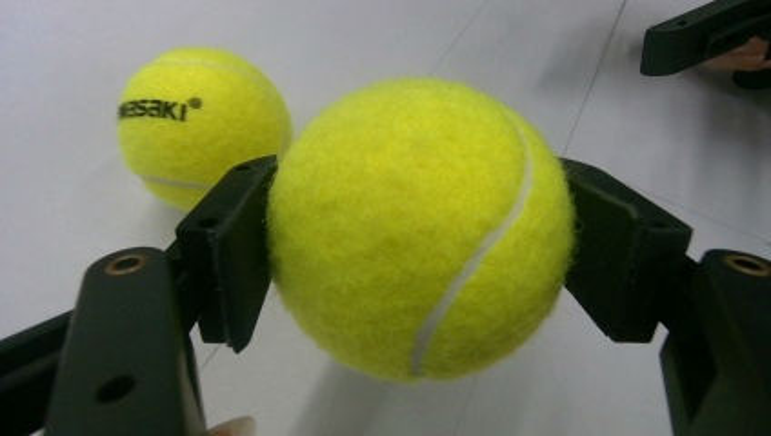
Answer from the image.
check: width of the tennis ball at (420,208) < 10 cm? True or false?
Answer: True.
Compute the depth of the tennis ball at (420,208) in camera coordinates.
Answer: 7.0 cm.
